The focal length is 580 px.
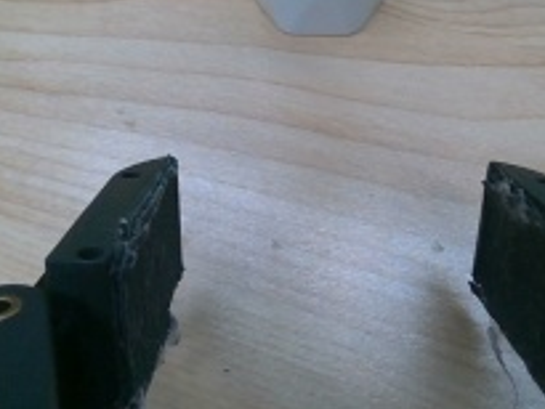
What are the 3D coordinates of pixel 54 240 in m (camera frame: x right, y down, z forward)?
(-0.046, 0.008, 0.124)

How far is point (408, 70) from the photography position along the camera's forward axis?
143mm

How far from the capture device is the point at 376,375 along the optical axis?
0.110 meters

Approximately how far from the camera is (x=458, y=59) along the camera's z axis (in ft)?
0.472

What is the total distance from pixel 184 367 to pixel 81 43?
88 mm

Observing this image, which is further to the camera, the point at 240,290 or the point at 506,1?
the point at 506,1

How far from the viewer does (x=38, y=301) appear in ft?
0.221

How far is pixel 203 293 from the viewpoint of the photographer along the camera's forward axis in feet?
0.386

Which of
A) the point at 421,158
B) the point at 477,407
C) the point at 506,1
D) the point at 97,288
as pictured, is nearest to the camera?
the point at 97,288

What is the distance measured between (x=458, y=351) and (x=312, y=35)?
0.279 feet

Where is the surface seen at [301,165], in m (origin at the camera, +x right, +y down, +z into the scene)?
(0.007, -0.009, 0.131)

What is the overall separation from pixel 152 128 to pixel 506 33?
9.4 centimetres

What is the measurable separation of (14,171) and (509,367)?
113mm

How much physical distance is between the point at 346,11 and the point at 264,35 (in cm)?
2.2

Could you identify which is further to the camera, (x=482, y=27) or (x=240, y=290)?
(x=482, y=27)

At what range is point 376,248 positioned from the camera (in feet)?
0.398

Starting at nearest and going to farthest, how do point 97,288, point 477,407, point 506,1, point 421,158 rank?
1. point 97,288
2. point 477,407
3. point 421,158
4. point 506,1

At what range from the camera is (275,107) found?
0.454 feet

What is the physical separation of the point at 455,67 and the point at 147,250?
9.8 cm

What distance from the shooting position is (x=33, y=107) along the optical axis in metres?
0.140

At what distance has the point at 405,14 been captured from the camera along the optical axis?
151mm

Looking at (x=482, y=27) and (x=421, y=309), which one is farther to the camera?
(x=482, y=27)

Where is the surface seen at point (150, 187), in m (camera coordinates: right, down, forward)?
(-0.018, -0.003, 0.088)
